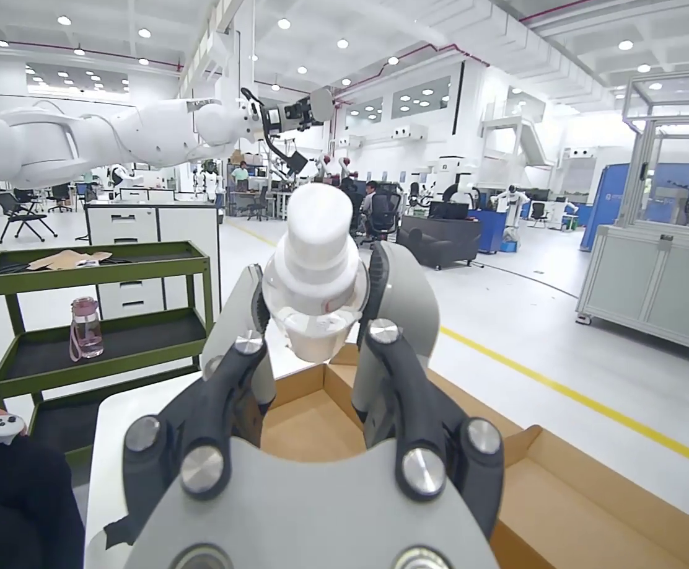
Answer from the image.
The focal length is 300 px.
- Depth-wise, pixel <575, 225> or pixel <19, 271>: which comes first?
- Pixel <19, 271>.
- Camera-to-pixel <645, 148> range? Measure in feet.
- 6.3 ft.
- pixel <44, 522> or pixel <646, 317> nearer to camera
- Pixel <44, 522>.
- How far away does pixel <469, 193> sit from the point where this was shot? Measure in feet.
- 10.8 ft.
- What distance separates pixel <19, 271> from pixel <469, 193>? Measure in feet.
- 11.7 ft.
